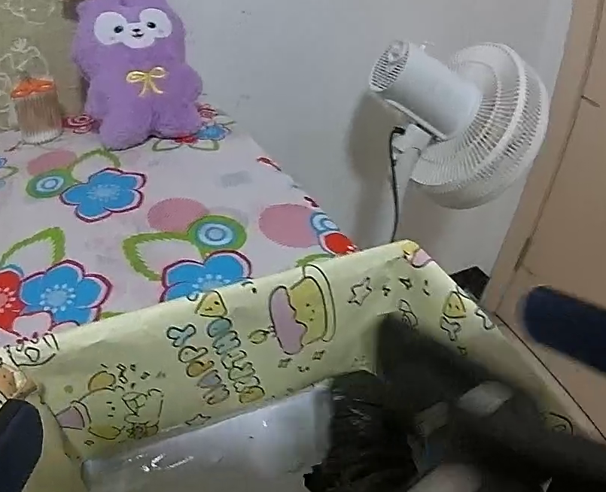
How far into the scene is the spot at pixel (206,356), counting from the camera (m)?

0.186 m

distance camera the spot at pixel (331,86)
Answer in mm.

755 mm

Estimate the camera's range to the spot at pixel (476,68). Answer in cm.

67.0 cm

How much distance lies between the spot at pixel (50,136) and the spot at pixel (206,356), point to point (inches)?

17.5 in

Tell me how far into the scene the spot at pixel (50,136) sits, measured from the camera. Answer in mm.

492 mm

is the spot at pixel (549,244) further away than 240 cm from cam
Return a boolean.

false

